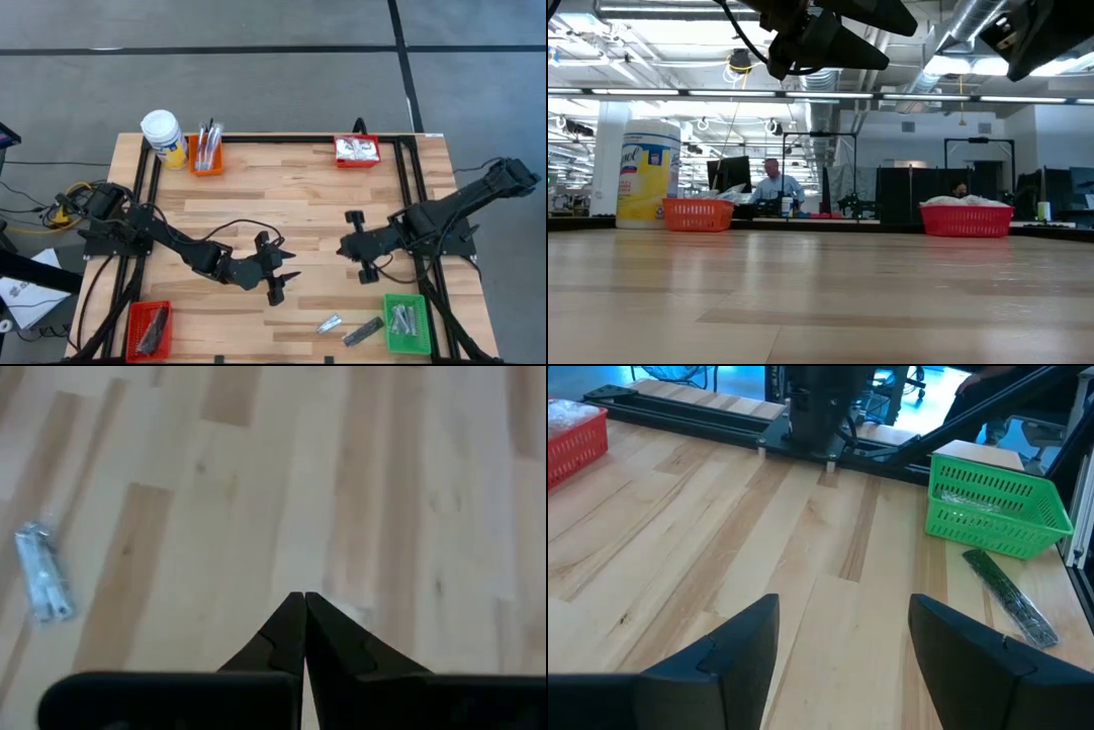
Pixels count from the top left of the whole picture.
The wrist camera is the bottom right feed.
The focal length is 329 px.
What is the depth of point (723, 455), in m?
0.495
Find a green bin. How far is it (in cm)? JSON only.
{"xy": [996, 502], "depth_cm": 44.4}
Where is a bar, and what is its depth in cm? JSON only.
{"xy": [1010, 597], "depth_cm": 33.9}
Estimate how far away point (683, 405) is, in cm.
58.1
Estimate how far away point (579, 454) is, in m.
0.424
